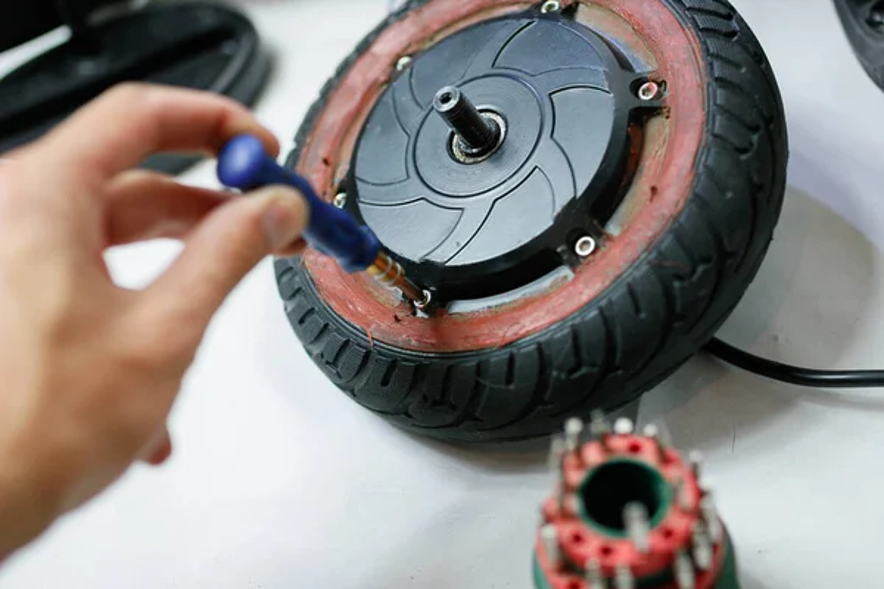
### farther from camera: the hub motor at (500, 152) than the screwdriver at (321, 217)?
yes

### Let me know the depth of the surface at (439, 349).
Roughly 18.7 in.

### What is the depth value of the metal axle at (467, 121)?
Maybe 18.9 in.

### What distance is the surface at (706, 46) from the camera at?
Roughly 18.8 in from the viewpoint.

